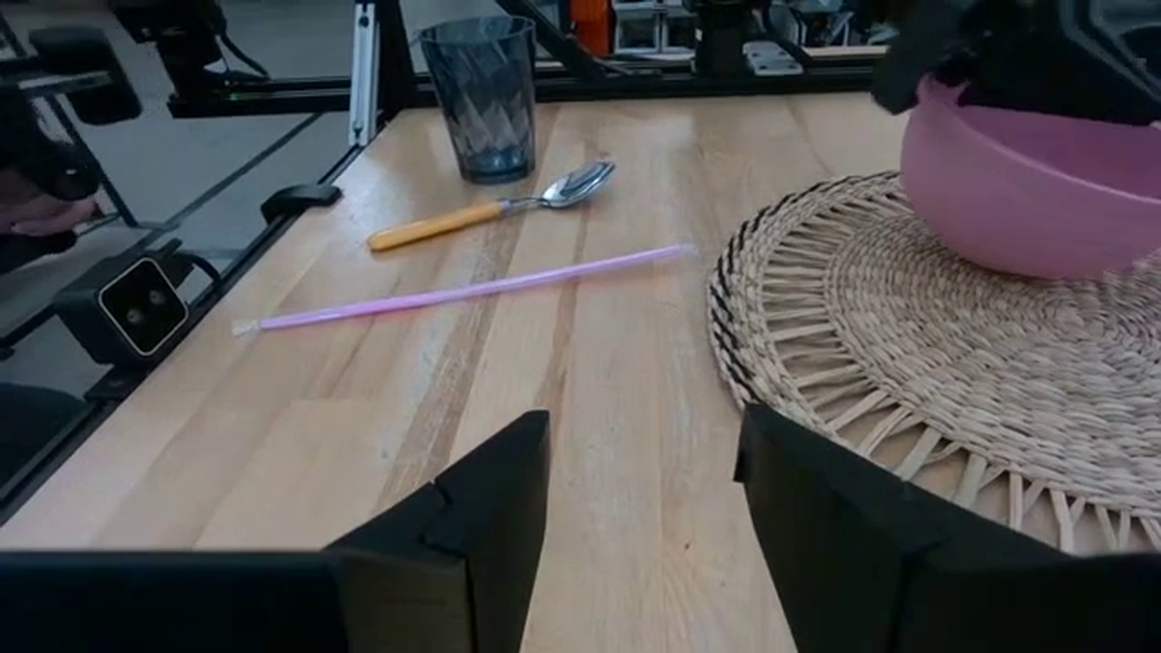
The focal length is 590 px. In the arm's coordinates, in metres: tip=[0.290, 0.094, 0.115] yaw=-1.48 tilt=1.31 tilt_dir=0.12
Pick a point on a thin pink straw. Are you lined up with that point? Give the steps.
Thin pink straw: pixel (372, 307)
Going straight down, the gripper lands: below the image
Gap right in the image ≈ -0.151 m
Gap up in the image ≈ 0.219 m
Image right, in the arm's axes = (cos(yaw), sin(yaw)) = (cos(-1.48), sin(-1.48)) = (0.091, -0.996)
Image up, in the arm's axes = (-sin(yaw), cos(yaw)) = (0.996, 0.091)
Move = gap right × image right + gap up × image up = -0.151 × (0.091, -0.996) + 0.219 × (0.996, 0.091) = (0.204, 0.170) m
Goal = tip + move = (0.290, 0.094) + (0.204, 0.170) = (0.494, 0.264) m
Distance to move = √(0.204² + 0.170²) = 0.266 m
Lined up (within 0.02 m)? 0.266 ≥ 0.02, so no
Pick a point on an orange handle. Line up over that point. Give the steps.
Orange handle: pixel (468, 216)
Going straight down, the gripper lands: below the image
Gap right in the image ≈ -0.106 m
Gap up in the image ≈ 0.321 m
Image right, in the arm's axes = (cos(yaw), sin(yaw)) = (cos(-1.48), sin(-1.48)) = (0.091, -0.996)
Image up, in the arm's axes = (-sin(yaw), cos(yaw)) = (0.996, 0.091)
Move = gap right × image right + gap up × image up = -0.106 × (0.091, -0.996) + 0.321 × (0.996, 0.091) = (0.310, 0.135) m
Goal = tip + move = (0.290, 0.094) + (0.310, 0.135) = (0.600, 0.229) m
Distance to move = √(0.310² + 0.135²) = 0.338 m
Already lined up (within 0.02 m)? 0.338 ≥ 0.02, so no
